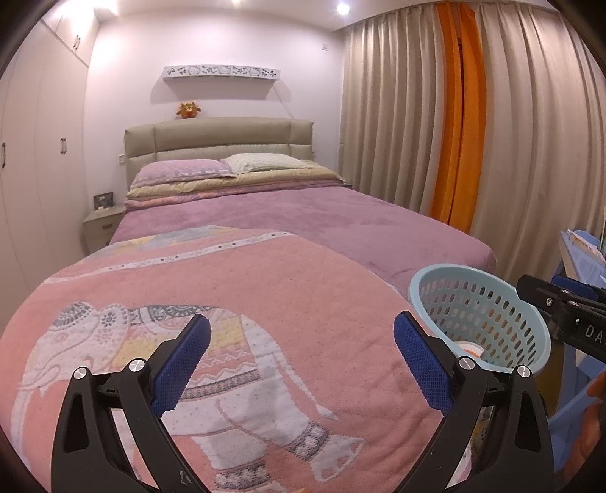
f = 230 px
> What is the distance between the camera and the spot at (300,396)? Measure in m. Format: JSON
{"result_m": 0.148}
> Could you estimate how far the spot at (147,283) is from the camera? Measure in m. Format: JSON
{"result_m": 0.248}
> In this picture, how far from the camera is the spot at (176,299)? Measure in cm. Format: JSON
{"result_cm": 23.2}
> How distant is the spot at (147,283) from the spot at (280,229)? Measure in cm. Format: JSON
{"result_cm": 71.9}
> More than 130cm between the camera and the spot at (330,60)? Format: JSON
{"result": true}
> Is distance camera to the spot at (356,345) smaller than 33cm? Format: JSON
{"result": true}
